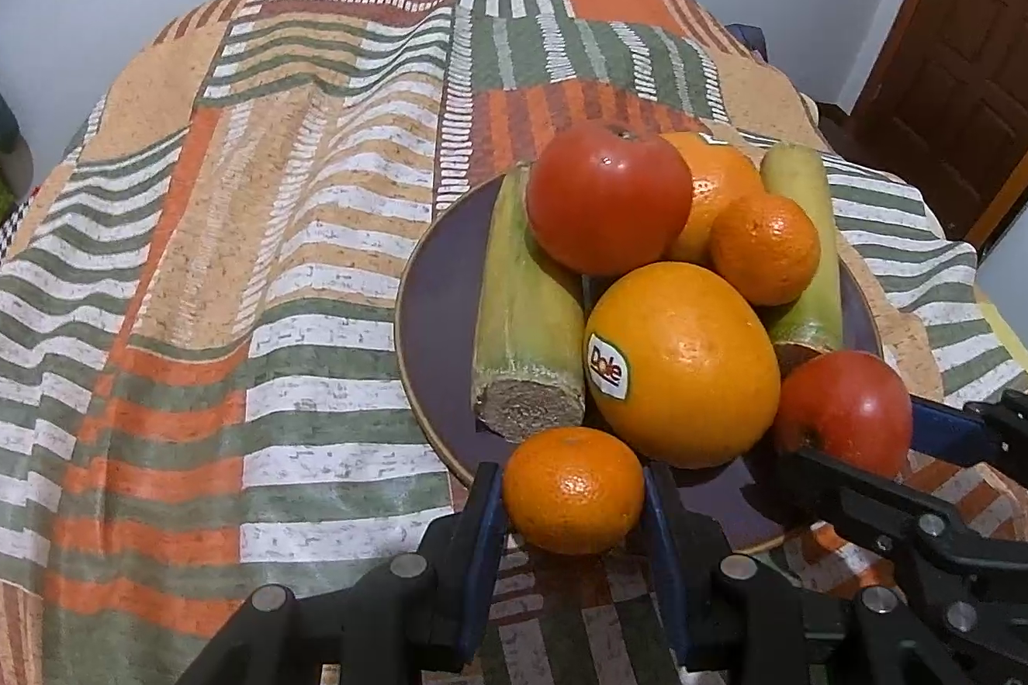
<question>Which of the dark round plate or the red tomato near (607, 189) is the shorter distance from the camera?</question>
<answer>The red tomato.</answer>
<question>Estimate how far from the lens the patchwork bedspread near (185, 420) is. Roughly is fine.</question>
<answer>About 14 centimetres.</answer>
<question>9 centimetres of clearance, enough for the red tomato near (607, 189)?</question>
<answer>Yes.</answer>
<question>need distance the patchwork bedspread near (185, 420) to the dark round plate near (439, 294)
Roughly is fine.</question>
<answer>About 12 centimetres.</answer>
